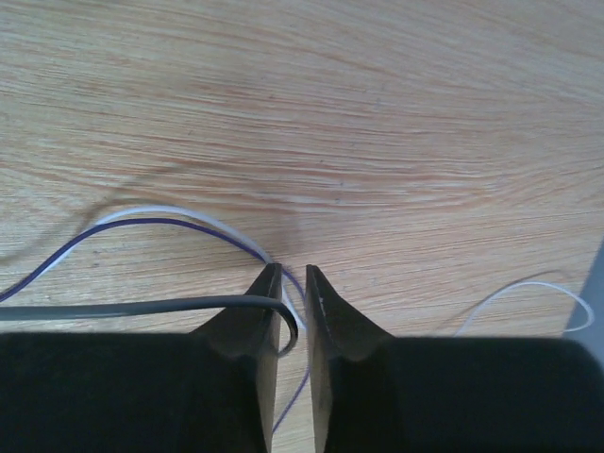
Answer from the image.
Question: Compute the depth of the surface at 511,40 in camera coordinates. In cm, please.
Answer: 16.1 cm

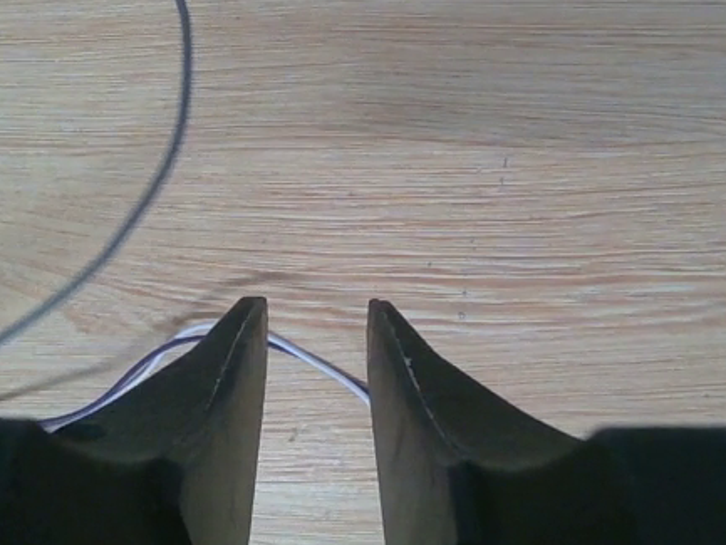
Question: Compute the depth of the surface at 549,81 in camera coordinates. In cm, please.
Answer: 18.9 cm

